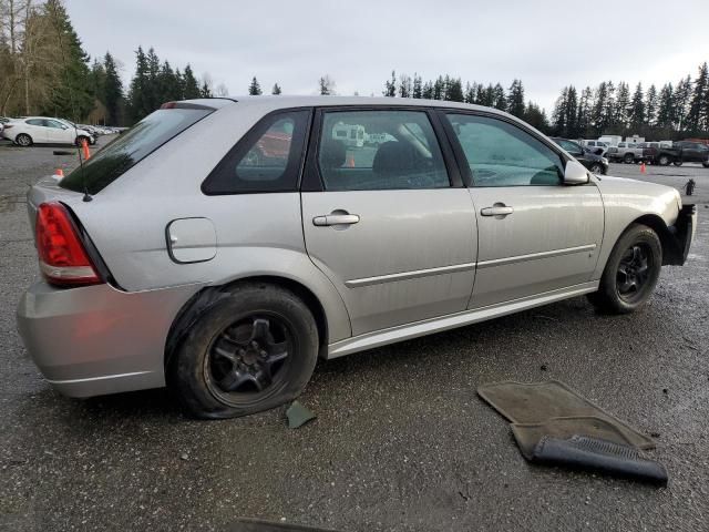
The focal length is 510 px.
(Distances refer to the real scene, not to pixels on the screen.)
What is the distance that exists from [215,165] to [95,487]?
1494 millimetres

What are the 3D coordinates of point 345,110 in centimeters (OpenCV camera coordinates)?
(-5, -88, 291)

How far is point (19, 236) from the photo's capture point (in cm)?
681

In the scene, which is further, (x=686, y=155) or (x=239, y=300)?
(x=686, y=155)

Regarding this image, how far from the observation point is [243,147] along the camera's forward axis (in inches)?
100

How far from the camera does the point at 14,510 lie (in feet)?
6.49

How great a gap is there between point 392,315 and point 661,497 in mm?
1508

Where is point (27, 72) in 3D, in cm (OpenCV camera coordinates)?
(-2872, -1696, 4497)

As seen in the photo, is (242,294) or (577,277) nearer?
(242,294)

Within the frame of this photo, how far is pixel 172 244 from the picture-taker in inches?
89.8

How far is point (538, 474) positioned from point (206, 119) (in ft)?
7.54

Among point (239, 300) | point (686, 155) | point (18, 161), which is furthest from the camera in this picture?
point (686, 155)

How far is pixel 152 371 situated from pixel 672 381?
3000mm

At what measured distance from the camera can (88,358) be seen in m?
2.26

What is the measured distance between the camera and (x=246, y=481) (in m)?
2.19

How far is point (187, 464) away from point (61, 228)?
1.17m

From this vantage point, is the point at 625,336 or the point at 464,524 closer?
the point at 464,524

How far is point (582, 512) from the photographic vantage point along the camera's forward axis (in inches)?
80.3

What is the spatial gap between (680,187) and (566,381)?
679 inches

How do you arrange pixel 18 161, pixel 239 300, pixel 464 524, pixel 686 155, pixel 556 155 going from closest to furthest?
pixel 464 524, pixel 239 300, pixel 556 155, pixel 18 161, pixel 686 155

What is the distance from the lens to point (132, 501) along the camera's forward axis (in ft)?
6.73

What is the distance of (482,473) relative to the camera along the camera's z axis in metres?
2.26

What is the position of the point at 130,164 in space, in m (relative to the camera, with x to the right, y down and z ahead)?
(-1.06, -0.48, 2.43)
